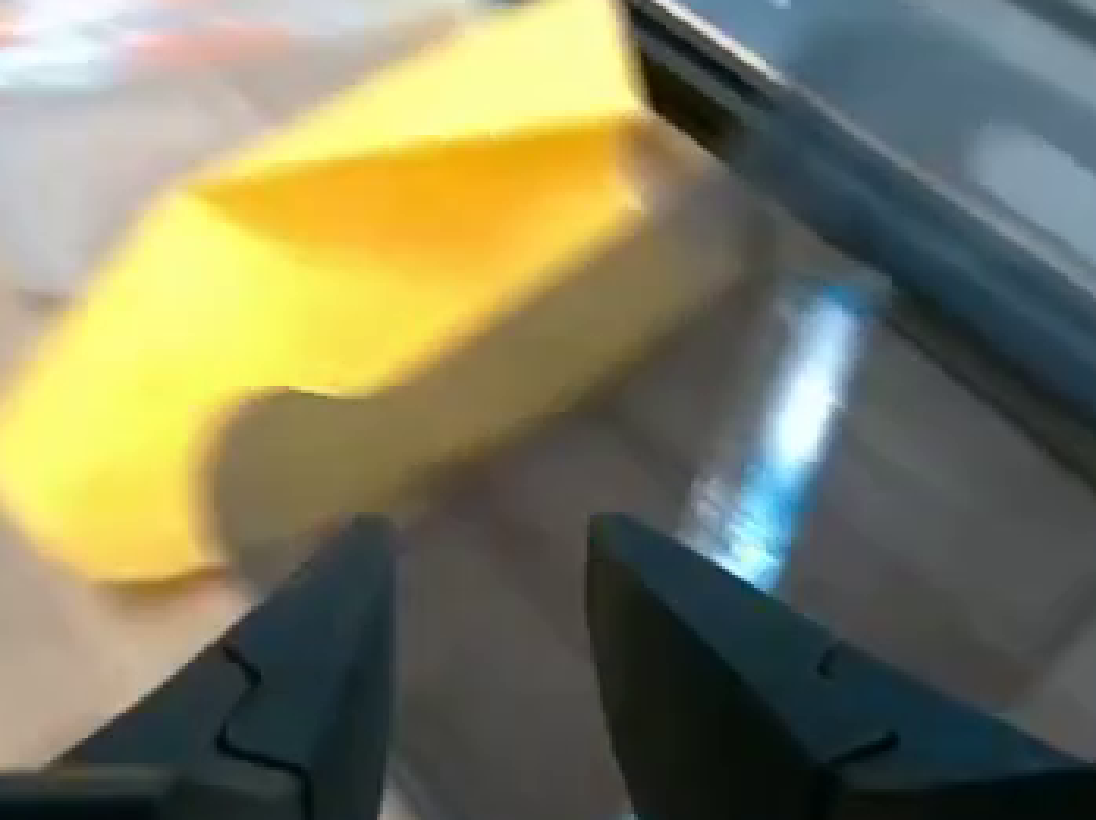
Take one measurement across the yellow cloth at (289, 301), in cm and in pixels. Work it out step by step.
Real span ≈ 20.6 cm
Opposite edges: (17, 522), (623, 32)
Span in the image = √((623 − 17)² + (522 − 32)²) = 779 px
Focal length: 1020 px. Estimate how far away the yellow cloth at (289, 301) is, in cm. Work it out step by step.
Depth = focal length × real span ÷ span in the image = 1020 × 20.6 ÷ 779 = 27.0 cm
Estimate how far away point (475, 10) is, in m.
0.33
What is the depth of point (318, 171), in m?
0.28
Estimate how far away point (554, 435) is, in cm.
26.4
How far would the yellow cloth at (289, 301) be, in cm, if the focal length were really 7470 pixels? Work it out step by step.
Depth = focal length × real span ÷ span in the image = 7470 × 20.6 ÷ 779 = 197.5 cm
